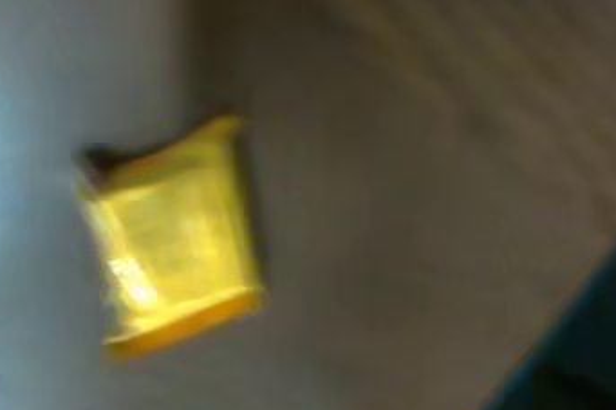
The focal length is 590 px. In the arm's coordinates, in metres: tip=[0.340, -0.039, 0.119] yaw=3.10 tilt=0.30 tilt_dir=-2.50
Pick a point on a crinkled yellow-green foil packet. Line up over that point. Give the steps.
Crinkled yellow-green foil packet: at (165, 199)
Spot straight below the gripper: (171, 201)
Error right in the image ≈ -0.002 m
Error up in the image ≈ 0.000 m
Image right, in the arm's axes = (cos(yaw), sin(yaw)) = (cos(3.10), sin(3.10)) = (-0.999, 0.042)
Image up, in the arm's axes = (-sin(yaw), cos(yaw)) = (-0.042, -0.999)
Move = error right * image right + error up * image up = -0.002 * (-0.999, 0.042) + 0.000 * (-0.042, -0.999) = (0.002, 0.000) m
Goal = tip + move = (0.340, -0.039) + (0.002, 0.000) = (0.342, -0.039) m
Distance to move = sqrt(0.002^2 + 0.000^2) = 0.002 m
Lined up already (within 0.02 m)? 0.002 < 0.02, so yes
